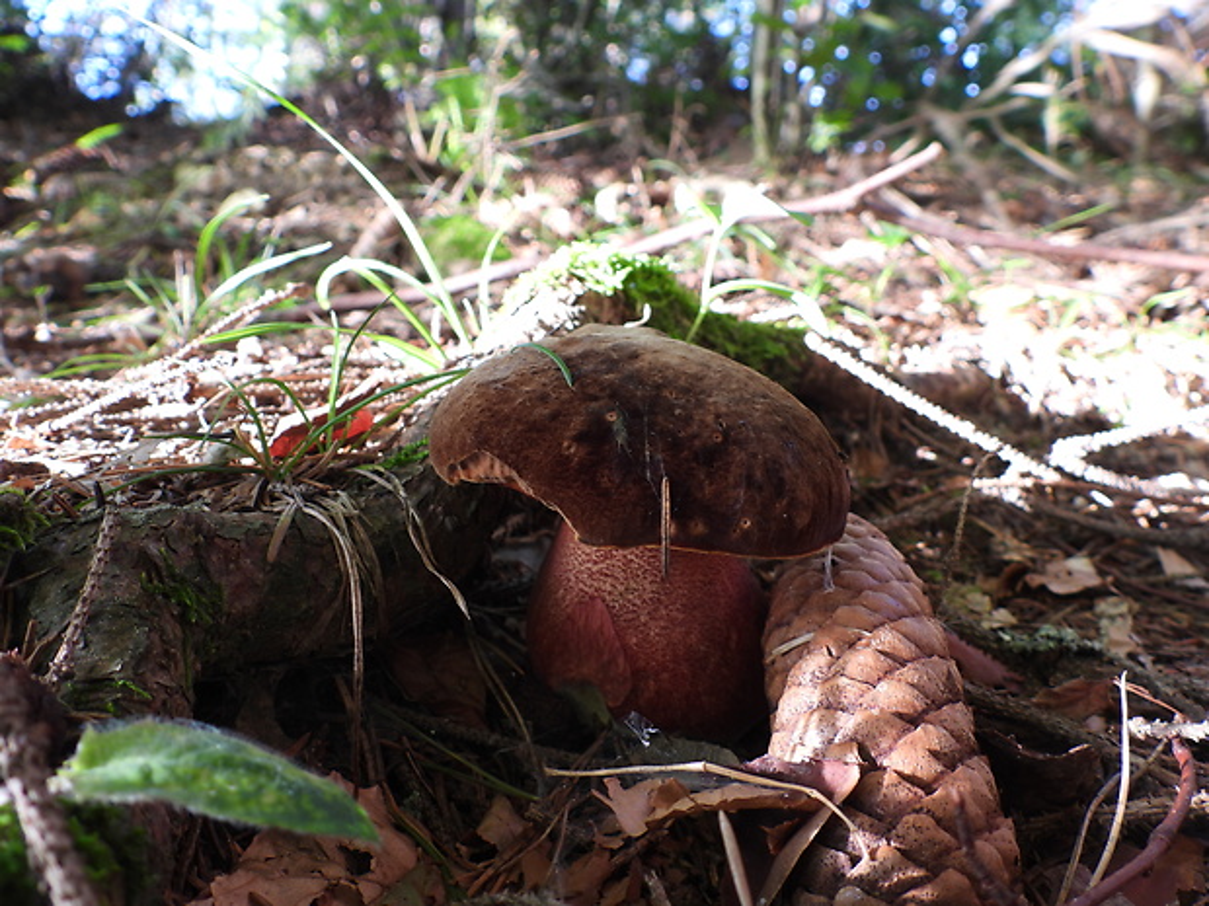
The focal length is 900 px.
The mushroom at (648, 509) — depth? The depth is 20.0cm.
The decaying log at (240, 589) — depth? The depth is 20.8cm.
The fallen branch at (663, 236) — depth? The depth is 45.0cm.
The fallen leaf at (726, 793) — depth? The depth is 18.5cm.
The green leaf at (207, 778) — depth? The depth is 12.7cm.
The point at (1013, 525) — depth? The depth is 33.9cm.
